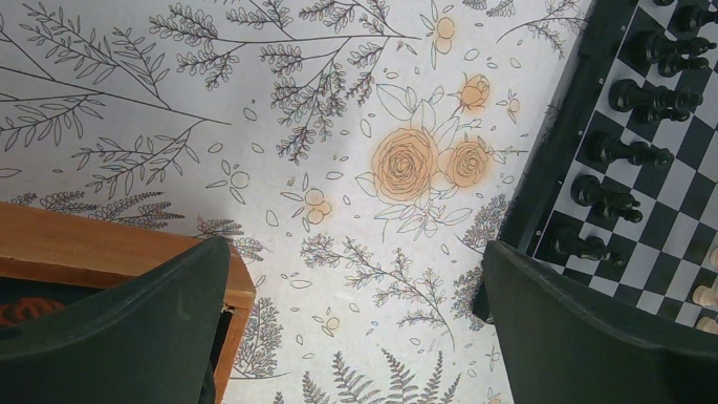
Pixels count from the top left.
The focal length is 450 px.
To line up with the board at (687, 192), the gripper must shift right.
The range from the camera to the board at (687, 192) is 32.5 centimeters.
